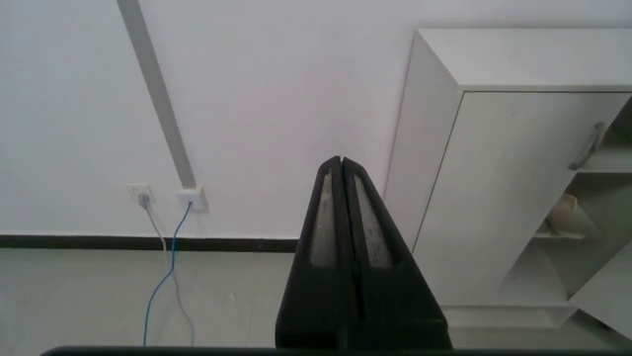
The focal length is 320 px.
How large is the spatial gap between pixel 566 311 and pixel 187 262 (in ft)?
4.209

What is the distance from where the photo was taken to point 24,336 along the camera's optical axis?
101.4 cm

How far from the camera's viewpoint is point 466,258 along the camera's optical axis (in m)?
0.780

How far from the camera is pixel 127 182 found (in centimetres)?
99.9

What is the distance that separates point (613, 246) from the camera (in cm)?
79.9

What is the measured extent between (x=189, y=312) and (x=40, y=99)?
28.93 inches

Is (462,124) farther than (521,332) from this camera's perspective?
No

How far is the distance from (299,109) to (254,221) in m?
0.457

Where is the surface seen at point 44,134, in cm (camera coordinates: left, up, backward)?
(73.7, 12.9, -88.6)

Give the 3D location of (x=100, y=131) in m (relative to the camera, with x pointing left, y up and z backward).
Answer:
(0.579, 0.138, -0.877)

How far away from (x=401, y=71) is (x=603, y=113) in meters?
0.386

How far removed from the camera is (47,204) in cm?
106.8

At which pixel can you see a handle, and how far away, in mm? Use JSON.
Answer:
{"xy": [588, 146], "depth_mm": 551}

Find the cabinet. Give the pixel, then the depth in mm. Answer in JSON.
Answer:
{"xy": [434, 129], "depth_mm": 589}

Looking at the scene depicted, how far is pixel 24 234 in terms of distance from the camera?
117.0 centimetres

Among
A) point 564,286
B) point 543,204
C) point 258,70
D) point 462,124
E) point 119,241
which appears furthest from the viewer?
point 119,241

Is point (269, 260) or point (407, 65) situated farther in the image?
point (269, 260)

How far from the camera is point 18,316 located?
1.054 metres

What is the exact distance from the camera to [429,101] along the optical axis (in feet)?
2.015
